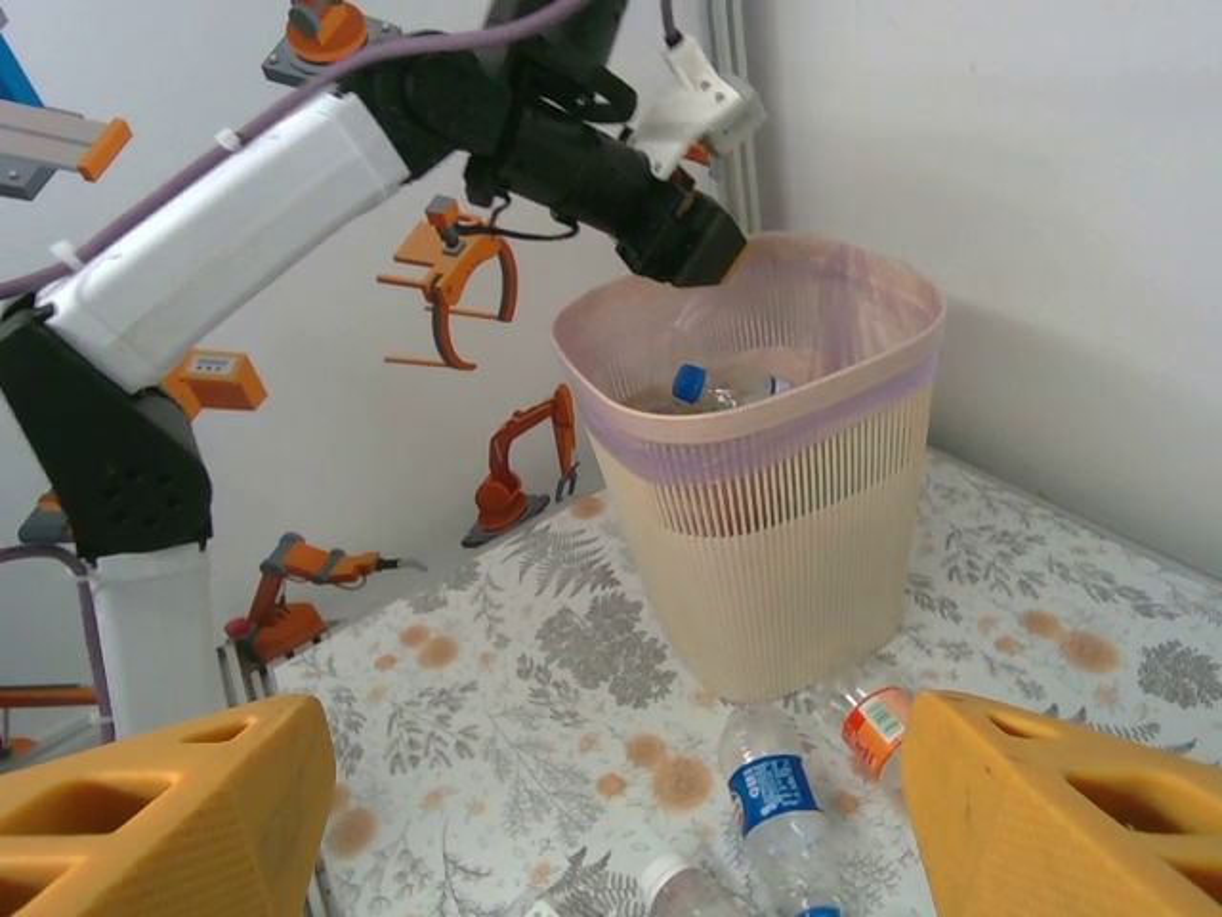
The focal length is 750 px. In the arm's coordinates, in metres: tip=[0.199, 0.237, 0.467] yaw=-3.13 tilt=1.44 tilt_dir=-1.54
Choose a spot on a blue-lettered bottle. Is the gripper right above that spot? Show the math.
Blue-lettered bottle: pixel (783, 822)
Where the gripper would land: below the picture
Error right in the picture ≈ 0.037 m
Error up in the picture ≈ 0.211 m
Picture right, in the arm's axes = (cos(yaw), sin(yaw)) = (cos(-3.13), sin(-3.13)) = (-1.000, -0.012)
Picture up, in the arm's axes = (-sin(yaw), cos(yaw)) = (0.012, -1.000)
Move = error right × picture right + error up × picture up = 0.037 × (-1.000, -0.012) + 0.211 × (0.012, -1.000) = (-0.034, -0.211) m
Goal = tip + move = (0.199, 0.237) + (-0.034, -0.211) = (0.165, 0.026) m
Length of the move = √((-0.034)² + (-0.211)²) = 0.214 m
Lined up (within 0.02 m)? 0.214 ≥ 0.02, so no
